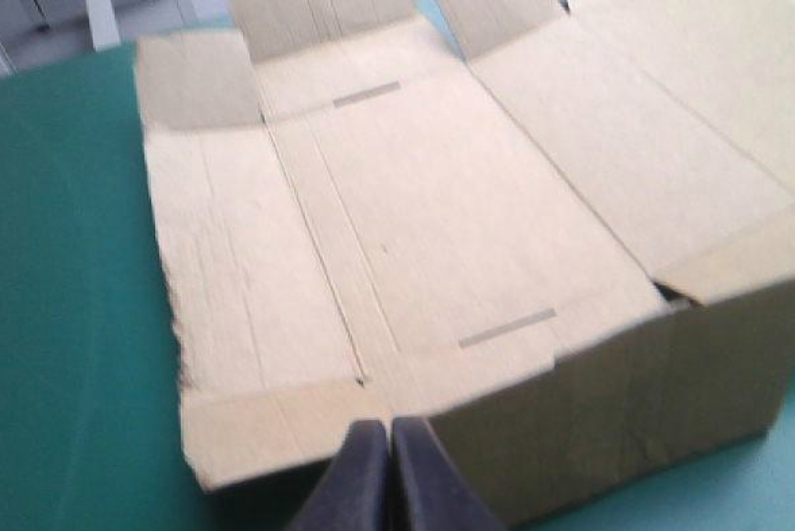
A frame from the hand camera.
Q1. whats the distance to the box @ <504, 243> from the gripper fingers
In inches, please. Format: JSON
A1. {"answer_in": 12.3}

